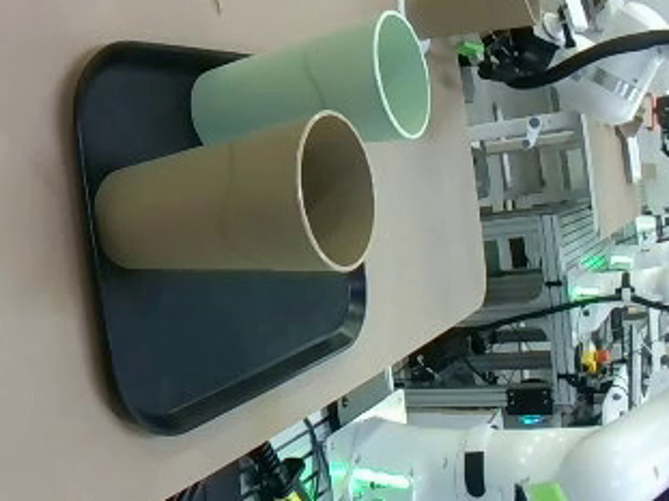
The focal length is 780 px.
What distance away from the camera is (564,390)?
2.389 meters

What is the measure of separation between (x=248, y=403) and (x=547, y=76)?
2.199 feet

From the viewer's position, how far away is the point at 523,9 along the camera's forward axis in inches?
34.15

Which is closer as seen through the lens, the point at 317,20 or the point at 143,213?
the point at 143,213

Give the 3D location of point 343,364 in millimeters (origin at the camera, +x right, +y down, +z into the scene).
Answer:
(9, 108, 731)

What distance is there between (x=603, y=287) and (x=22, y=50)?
2.321 meters

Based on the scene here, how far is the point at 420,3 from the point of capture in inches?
36.32

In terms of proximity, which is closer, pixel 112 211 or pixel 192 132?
pixel 112 211

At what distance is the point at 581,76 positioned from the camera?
1063 mm

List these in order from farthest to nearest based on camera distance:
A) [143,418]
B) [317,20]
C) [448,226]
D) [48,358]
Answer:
1. [448,226]
2. [317,20]
3. [143,418]
4. [48,358]

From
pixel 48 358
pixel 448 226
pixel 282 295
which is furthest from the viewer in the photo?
pixel 448 226

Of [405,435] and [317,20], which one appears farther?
[405,435]

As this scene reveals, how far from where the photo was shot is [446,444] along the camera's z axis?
3.211 feet

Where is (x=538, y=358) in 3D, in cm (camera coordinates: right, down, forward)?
(73.0, 38.4, 270.2)

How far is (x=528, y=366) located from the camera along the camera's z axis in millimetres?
2722

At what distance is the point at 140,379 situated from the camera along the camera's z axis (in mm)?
496

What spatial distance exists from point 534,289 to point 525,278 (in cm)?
5.1

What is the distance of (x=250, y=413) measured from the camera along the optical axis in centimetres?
59.8

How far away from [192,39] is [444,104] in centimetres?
52.5

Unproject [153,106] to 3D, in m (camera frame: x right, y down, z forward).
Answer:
(-0.125, -0.100, 0.525)

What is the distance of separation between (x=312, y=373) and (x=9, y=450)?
1.072 feet

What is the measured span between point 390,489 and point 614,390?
1778 mm

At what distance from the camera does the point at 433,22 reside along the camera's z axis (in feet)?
3.037
